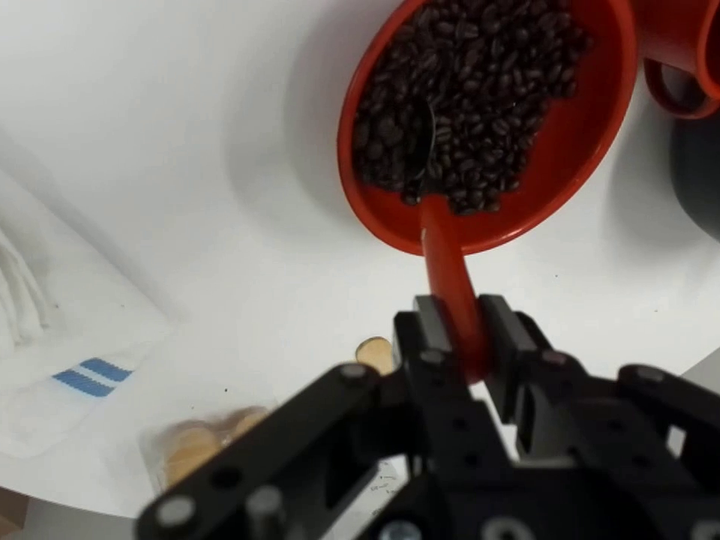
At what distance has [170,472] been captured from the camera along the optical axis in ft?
1.255

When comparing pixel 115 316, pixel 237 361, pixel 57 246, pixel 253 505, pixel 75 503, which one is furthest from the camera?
pixel 75 503

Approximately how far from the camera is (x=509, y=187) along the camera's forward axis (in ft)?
1.072

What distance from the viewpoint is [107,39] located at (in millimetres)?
247

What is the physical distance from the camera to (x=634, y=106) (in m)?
0.368

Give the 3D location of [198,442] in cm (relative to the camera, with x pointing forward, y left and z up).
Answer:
(39.6, 11.7, -12.4)

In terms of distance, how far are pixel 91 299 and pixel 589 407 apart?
28.6 cm

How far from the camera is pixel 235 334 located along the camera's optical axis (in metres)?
0.378

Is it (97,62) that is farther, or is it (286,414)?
(97,62)

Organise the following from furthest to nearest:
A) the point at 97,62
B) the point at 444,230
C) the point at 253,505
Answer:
1. the point at 97,62
2. the point at 444,230
3. the point at 253,505

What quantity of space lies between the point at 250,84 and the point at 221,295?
5.42 inches

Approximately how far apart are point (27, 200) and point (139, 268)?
0.230 ft

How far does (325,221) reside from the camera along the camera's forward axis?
344mm

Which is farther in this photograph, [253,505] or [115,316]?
[115,316]

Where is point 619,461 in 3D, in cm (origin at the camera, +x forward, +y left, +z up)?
(8.9, -4.2, -3.1)

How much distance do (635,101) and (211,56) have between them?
273 millimetres

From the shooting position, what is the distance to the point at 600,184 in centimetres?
40.1

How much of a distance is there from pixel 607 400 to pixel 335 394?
5.3 centimetres

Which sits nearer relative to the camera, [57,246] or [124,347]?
[57,246]

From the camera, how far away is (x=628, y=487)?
0.082m

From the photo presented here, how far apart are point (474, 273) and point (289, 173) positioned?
172 millimetres

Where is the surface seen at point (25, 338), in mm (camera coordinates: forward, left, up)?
(306, 187, -38)

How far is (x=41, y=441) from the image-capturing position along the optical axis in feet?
1.207
